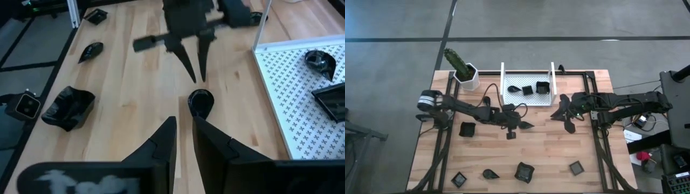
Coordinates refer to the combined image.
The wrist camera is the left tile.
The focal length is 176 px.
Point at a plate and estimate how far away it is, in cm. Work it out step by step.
Location: (200, 102)
Edges: (188, 99), (212, 106)
Apparent size = √((212 - 188)² + (106 - 99)²) = 25 px
Physical size ≈ 4.9 cm
Depth = focal length × physical size / apparent size = 176 × 4.9 / 25 = 34.5 cm
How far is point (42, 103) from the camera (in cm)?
40.1
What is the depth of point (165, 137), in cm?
7.6
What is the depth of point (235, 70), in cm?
38.0
